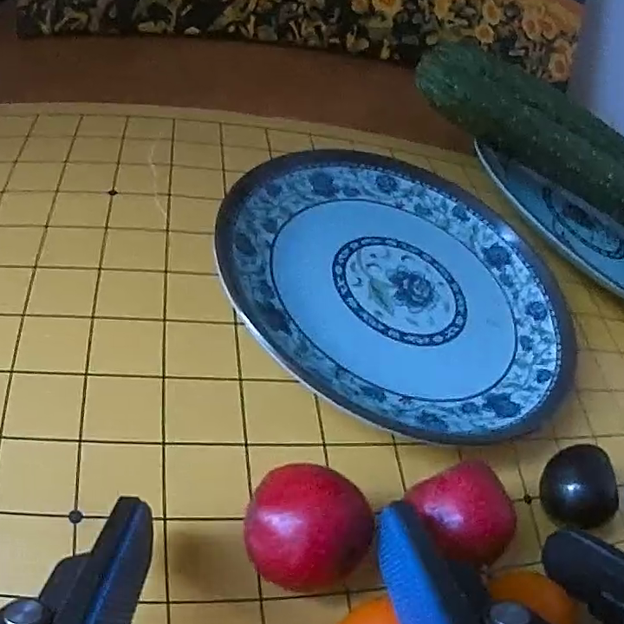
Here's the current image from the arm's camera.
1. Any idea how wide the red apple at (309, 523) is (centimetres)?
3.0 cm
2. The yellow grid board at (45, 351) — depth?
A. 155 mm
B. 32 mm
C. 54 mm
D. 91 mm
A
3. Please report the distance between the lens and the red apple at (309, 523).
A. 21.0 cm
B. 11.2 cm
B
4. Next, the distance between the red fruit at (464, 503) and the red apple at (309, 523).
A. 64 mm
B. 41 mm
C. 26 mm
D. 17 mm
B
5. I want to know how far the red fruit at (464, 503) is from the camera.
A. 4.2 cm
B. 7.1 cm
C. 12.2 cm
C
